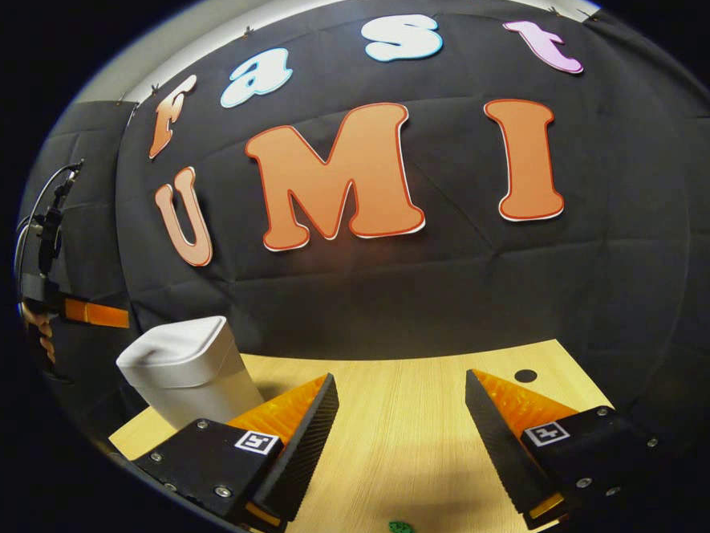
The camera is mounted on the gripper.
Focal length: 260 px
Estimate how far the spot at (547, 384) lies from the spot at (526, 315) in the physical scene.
About 20.8 cm, straight-line.

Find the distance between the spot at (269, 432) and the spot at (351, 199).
Around 50.7 cm, point to point.

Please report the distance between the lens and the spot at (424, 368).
Looks like 59.3 cm.

